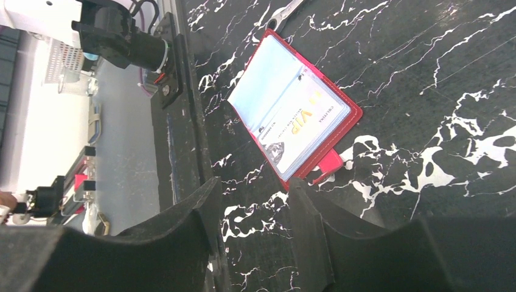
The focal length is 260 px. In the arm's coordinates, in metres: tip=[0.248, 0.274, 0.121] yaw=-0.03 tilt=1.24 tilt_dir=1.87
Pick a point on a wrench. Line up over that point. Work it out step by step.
Wrench: at (278, 19)
Going straight down, the gripper lands at: (341, 191)
Gap right in the picture ≈ -0.052 m
Gap up in the picture ≈ 0.196 m
Picture right, in the arm's axes = (cos(yaw), sin(yaw)) = (cos(-0.03), sin(-0.03)) = (1.000, -0.030)
Picture up, in the arm's axes = (-sin(yaw), cos(yaw)) = (0.030, 1.000)
Move = gap right × picture right + gap up × picture up = -0.052 × (1.000, -0.030) + 0.196 × (0.030, 1.000) = (-0.046, 0.198) m
New position = tip + move = (0.248, 0.274) + (-0.046, 0.198) = (0.202, 0.472) m
Length of the move = √((-0.046)² + 0.198²) = 0.203 m
Lined up before moving (within 0.02 m)? 0.203 ≥ 0.02, so no
